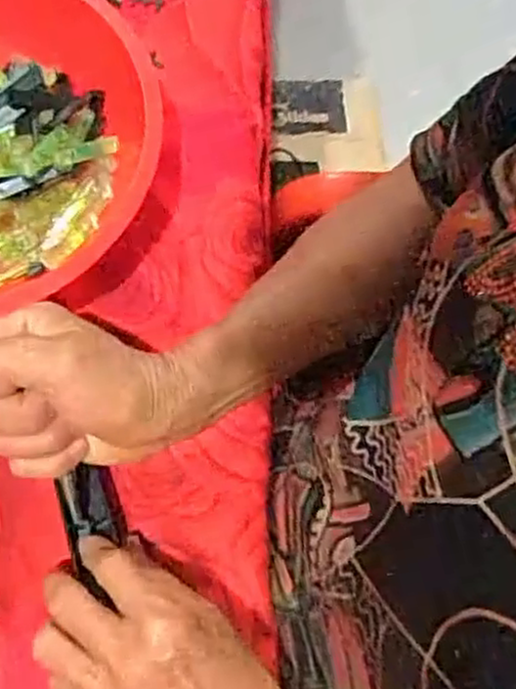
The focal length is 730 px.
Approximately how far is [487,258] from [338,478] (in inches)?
5.04

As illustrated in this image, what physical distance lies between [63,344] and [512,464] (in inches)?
7.03

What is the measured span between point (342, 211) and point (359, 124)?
52.3 centimetres

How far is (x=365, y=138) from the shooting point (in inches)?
35.35

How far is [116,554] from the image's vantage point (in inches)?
13.03

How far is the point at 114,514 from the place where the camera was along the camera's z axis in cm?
37.8

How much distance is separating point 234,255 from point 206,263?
0.018 meters

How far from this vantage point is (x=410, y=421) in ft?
0.970

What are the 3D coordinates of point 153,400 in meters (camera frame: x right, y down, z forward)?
(-0.048, 0.025, 0.329)

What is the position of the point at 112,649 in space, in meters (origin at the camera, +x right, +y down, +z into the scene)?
(-0.062, 0.126, 0.306)

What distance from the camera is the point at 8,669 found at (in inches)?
13.46

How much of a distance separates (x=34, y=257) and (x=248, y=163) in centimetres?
16.0

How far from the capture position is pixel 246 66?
51.6 centimetres

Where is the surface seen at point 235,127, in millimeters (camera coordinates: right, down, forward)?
(-18, -149, 495)

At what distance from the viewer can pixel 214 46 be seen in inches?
20.35

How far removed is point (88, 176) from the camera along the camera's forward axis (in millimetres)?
415

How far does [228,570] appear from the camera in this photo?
1.253ft

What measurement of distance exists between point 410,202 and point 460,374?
0.142m
